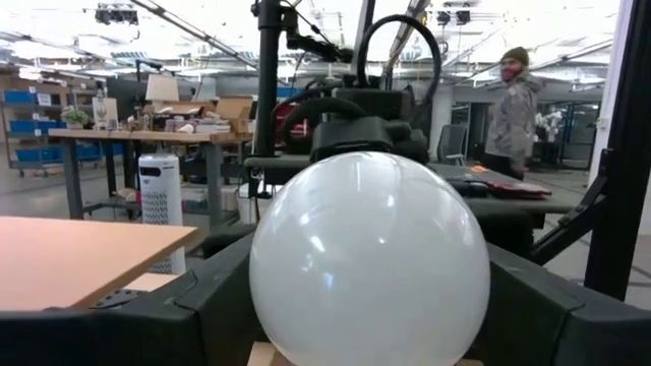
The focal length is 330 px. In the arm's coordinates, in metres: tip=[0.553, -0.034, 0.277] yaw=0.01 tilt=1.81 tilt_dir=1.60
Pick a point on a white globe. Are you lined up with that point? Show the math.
White globe: pixel (368, 258)
Where the gripper would land if it went straight down: below the image
Offset right in the image ~ -0.001 m
Offset up in the image ~ -0.039 m (as if seen from straight overhead; perspective puts the point's pixel above the landing spot)
Image right, in the arm's axes = (cos(yaw), sin(yaw)) = (cos(0.01), sin(0.01)) = (1.000, 0.010)
Image up, in the arm's axes = (-sin(yaw), cos(yaw)) = (-0.010, 1.000)
Move = offset right * image right + offset up * image up = -0.001 * (1.000, 0.010) + (-0.039) * (-0.010, 1.000) = (-0.001, -0.039) m
Target = tip + move = (0.553, -0.034) + (-0.001, -0.039) = (0.552, -0.073) m
Length of the move = sqrt((-0.001)**2 + (-0.039)**2) = 0.039 m
Lined up (within 0.02 m)? 0.039 >= 0.02, so no
